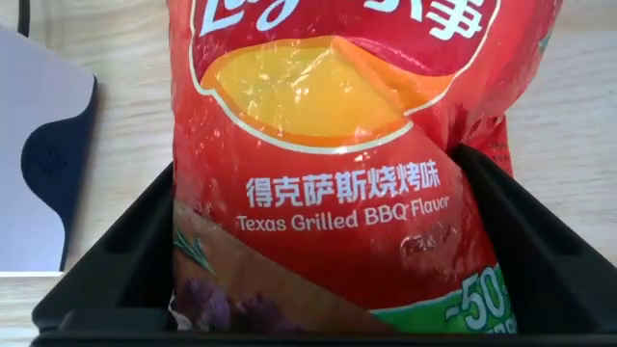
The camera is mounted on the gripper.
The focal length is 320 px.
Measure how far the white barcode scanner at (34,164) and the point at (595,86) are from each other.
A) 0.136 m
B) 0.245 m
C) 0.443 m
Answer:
B) 0.245 m
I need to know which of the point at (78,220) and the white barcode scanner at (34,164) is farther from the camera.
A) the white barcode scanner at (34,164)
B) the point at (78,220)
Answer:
B) the point at (78,220)
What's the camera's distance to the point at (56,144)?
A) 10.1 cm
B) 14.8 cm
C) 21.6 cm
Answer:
B) 14.8 cm
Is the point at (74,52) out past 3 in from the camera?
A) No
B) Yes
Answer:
B) Yes
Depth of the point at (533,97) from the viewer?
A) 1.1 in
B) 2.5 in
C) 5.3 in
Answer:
C) 5.3 in
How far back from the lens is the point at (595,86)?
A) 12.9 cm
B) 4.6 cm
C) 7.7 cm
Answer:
A) 12.9 cm
